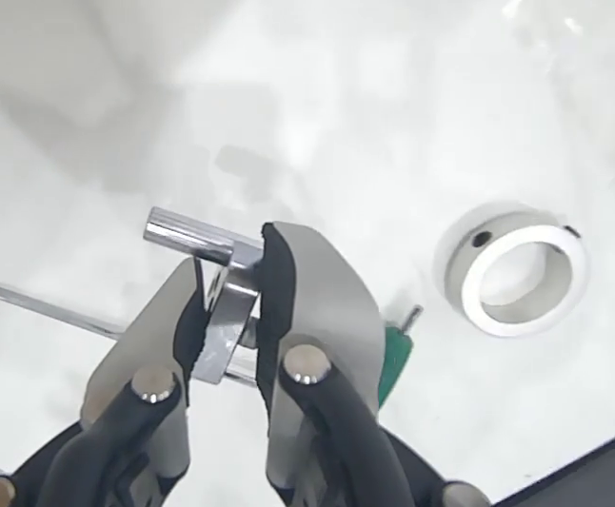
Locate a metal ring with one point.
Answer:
(513, 269)

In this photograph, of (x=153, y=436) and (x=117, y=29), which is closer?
(x=153, y=436)

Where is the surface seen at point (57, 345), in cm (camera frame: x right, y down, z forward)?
(-11.5, 4.2, 19.5)

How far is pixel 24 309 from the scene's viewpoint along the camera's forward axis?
18.6 cm

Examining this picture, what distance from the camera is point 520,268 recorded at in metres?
0.202

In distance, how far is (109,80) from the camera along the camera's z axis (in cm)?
15.6

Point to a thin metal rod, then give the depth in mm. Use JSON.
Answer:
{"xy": [46, 307], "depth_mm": 186}

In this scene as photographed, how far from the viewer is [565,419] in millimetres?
239

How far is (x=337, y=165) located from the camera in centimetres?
17.7

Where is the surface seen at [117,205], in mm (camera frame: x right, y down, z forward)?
(-76, -19, 174)

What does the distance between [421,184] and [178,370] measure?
5.02 inches

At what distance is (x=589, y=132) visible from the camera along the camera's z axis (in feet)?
0.596

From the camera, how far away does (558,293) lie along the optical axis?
195mm

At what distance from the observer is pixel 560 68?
0.562 ft

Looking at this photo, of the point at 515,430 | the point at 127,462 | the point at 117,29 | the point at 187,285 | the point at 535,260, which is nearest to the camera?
the point at 127,462

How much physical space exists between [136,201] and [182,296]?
3.18 inches

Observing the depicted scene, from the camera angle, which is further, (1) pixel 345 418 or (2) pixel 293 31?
(2) pixel 293 31

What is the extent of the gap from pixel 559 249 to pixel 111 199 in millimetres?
176

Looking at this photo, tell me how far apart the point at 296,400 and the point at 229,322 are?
43 millimetres
